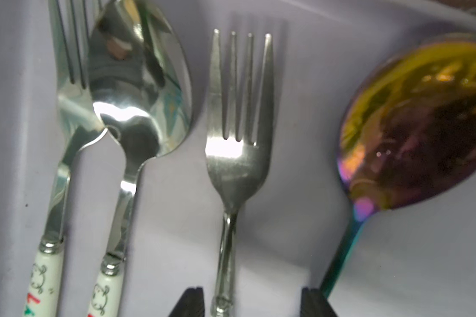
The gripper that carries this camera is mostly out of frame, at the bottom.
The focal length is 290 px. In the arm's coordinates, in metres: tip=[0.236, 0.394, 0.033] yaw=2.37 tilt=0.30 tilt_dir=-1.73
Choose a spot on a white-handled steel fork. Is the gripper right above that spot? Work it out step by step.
White-handled steel fork: pixel (237, 154)
Where the gripper would land: (260, 268)
Offset right in the image ≈ -0.009 m
Offset up in the image ≈ 0.043 m
Image right, in the arm's axes = (cos(yaw), sin(yaw)) = (cos(2.37), sin(2.37)) = (-0.717, 0.697)
Image up, in the arm's axes = (-sin(yaw), cos(yaw)) = (-0.697, -0.717)
Move = offset right × image right + offset up × image up = -0.009 × (-0.717, 0.697) + 0.043 × (-0.697, -0.717) = (-0.024, -0.037) m
Goal = tip + move = (0.236, 0.394) + (-0.024, -0.037) = (0.212, 0.357) m
Length of the move = √((-0.024)² + (-0.037)²) = 0.044 m
Lined up (within 0.02 m)? 0.044 ≥ 0.02, so no
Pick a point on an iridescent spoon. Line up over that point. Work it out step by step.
Iridescent spoon: pixel (432, 123)
Where the gripper would land: (260, 268)
Offset right in the image ≈ 0.046 m
Offset up in the image ≈ 0.059 m
Image right, in the arm's axes = (cos(yaw), sin(yaw)) = (cos(2.37), sin(2.37)) = (-0.717, 0.697)
Image up, in the arm's axes = (-sin(yaw), cos(yaw)) = (-0.697, -0.717)
Move = offset right × image right + offset up × image up = 0.046 × (-0.717, 0.697) + 0.059 × (-0.697, -0.717) = (-0.074, -0.010) m
Goal = tip + move = (0.236, 0.394) + (-0.074, -0.010) = (0.162, 0.384) m
Length of the move = √((-0.074)² + (-0.010)²) = 0.075 m
Lined up to begin with (within 0.02 m)? 0.075 ≥ 0.02, so no
